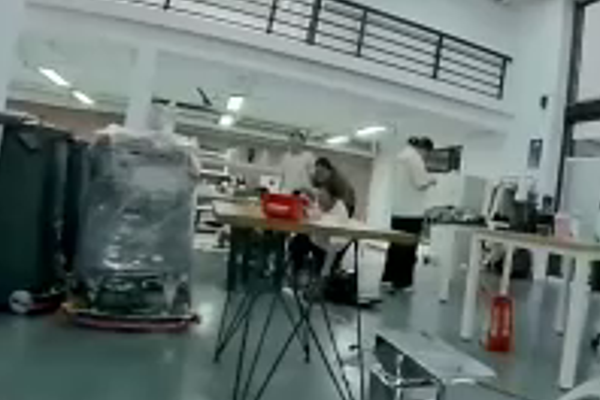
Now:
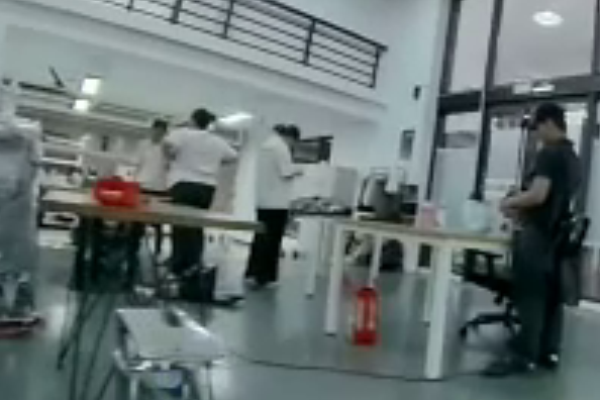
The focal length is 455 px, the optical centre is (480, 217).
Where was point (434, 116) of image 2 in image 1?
[562, 125]
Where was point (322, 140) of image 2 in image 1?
[452, 151]
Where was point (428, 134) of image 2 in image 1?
[556, 143]
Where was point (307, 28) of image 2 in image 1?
[435, 43]
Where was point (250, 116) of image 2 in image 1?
[383, 129]
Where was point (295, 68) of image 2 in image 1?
[425, 82]
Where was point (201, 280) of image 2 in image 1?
[343, 283]
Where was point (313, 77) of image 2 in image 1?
[443, 90]
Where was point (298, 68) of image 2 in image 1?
[428, 82]
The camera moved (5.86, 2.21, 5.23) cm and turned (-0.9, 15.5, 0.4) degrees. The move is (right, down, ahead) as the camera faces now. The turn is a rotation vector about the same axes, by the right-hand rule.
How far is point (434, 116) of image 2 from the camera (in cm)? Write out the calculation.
Same point in image 1: (562, 125)
Lens distortion: small
Corrected for the turn = (562, 125) rotated by (0.9, -15.5, -0.4) degrees = (437, 118)
Shift in x = 437 − 434 = 3 px, too small to triangulate
Depth by eye ≈ 673.5 cm
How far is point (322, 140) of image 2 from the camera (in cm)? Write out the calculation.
Same point in image 1: (452, 151)
Lens distortion: small
Corrected for the turn = (452, 151) rotated by (0.9, -15.5, -0.4) degrees = (322, 140)
Shift in x = 322 − 322 = 0 px, too small to triangulate
Depth by eye ≈ 776.4 cm
